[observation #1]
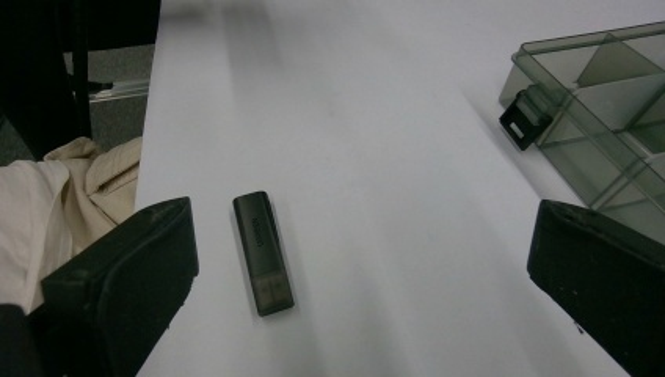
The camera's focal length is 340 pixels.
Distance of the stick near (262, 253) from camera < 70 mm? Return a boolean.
False
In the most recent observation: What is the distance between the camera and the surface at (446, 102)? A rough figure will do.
Close to 238 mm.
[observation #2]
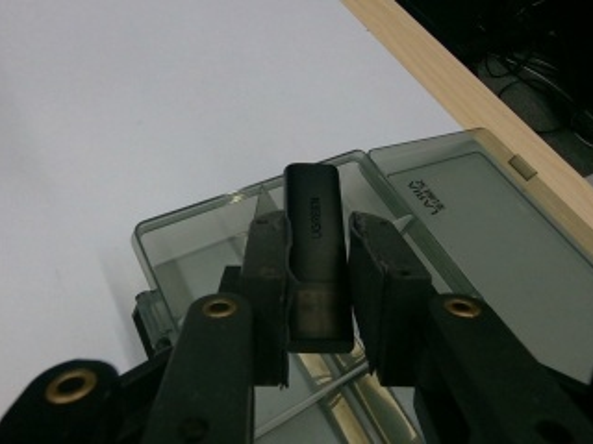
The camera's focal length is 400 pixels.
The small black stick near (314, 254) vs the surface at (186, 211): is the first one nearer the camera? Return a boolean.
True
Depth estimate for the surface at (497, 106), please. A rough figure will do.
Depth: 380 mm.
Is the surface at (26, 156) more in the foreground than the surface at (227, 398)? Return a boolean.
False
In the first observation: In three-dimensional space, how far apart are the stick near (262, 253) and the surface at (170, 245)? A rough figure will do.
I'd say 91 mm.
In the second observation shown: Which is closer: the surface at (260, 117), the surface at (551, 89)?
That would be the surface at (260, 117).
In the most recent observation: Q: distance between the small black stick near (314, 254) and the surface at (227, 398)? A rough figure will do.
Roughly 48 mm.
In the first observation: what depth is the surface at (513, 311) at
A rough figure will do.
About 151 mm from the camera.
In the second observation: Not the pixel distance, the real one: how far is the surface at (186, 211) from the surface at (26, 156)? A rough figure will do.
approx 121 mm
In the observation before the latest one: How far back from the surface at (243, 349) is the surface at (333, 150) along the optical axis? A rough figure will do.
The surface at (333, 150) is farther by 68 mm.
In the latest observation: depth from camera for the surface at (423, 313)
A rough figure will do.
Close to 75 mm.
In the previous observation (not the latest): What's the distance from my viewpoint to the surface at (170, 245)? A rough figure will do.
Depth: 71 mm.
